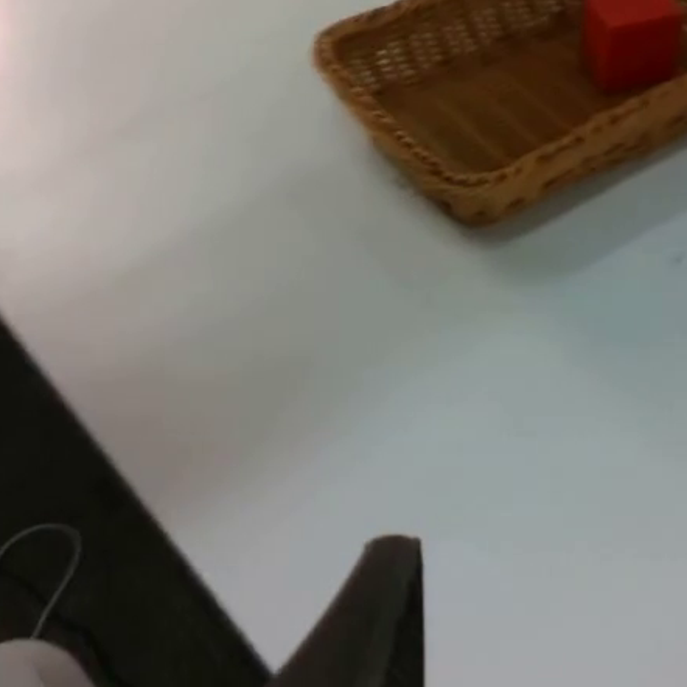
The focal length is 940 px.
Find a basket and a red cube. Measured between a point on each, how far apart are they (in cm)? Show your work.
Basket: at (465, 80), depth ~ 65.1 cm
Red cube: at (634, 17), depth ~ 59.4 cm
Gap in the image plane ~ 10.8 cm
Depth gap = 65.1 - 59.4 = 5.7 cm
Total distance = sqrt(gap in the image plane**2 + depth gap**2) = sqrt(10.8**2 + 5.7**2) = 12.2 cm
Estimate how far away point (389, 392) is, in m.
0.495
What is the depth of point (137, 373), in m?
0.513
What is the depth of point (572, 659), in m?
0.396
